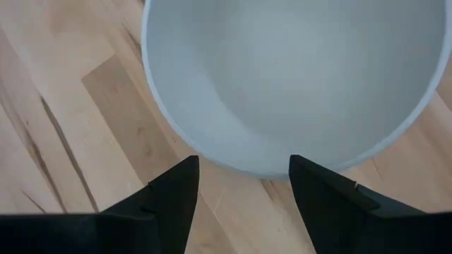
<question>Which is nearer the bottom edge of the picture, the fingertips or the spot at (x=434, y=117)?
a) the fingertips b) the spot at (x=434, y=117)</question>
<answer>a</answer>
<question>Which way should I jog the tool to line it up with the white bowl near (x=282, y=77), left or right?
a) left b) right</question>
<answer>b</answer>
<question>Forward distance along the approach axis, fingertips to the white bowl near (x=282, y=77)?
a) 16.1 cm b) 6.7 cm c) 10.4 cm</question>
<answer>c</answer>
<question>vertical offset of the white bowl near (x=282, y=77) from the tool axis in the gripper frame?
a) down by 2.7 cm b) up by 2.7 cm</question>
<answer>b</answer>
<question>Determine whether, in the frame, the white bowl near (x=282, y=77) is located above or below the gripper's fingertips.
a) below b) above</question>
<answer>b</answer>
